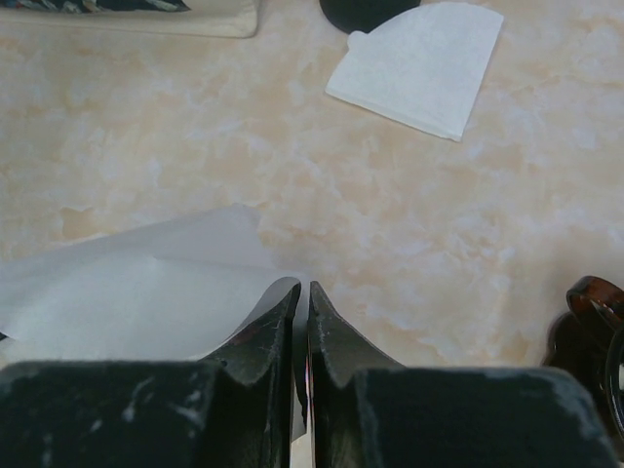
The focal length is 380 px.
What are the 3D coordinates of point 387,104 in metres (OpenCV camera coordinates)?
(0.061, -0.106, 0.306)

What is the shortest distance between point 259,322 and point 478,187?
0.789 ft

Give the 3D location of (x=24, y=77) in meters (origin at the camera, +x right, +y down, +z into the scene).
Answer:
(-0.271, -0.151, 0.357)

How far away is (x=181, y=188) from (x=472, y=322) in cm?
24.4

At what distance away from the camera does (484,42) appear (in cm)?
30.8

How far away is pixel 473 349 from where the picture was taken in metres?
0.260

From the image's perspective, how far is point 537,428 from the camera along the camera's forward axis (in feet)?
0.100

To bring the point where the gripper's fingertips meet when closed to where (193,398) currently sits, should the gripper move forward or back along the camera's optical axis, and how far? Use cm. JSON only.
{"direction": "back", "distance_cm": 11.7}

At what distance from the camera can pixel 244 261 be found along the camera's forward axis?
296 mm

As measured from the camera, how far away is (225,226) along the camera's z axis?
0.988ft

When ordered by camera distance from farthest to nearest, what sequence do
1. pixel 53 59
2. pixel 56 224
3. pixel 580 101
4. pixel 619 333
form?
pixel 53 59
pixel 56 224
pixel 580 101
pixel 619 333

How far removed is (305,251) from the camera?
0.289 metres

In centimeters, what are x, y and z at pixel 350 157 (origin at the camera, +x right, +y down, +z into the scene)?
(3.1, -6.3, 30.3)

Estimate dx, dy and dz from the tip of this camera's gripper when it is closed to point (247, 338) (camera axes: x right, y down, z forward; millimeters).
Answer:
(-11, 3, -61)

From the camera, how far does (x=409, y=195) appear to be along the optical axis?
11.45 inches

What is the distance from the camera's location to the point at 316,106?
0.317m

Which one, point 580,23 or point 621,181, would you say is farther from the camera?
point 580,23

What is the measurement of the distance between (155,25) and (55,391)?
1.309 ft

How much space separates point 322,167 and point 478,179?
4.70 inches

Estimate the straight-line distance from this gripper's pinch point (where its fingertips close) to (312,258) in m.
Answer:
0.138

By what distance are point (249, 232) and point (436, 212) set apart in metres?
0.143

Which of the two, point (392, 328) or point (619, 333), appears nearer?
point (619, 333)

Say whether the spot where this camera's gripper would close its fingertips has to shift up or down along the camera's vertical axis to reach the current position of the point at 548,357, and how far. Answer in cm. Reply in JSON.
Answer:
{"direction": "down", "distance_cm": 6.0}

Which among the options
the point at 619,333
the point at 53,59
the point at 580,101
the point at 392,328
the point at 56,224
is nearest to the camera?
the point at 619,333

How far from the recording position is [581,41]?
1.002 feet

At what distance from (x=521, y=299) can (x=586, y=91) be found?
175mm

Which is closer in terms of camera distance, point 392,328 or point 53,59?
point 392,328
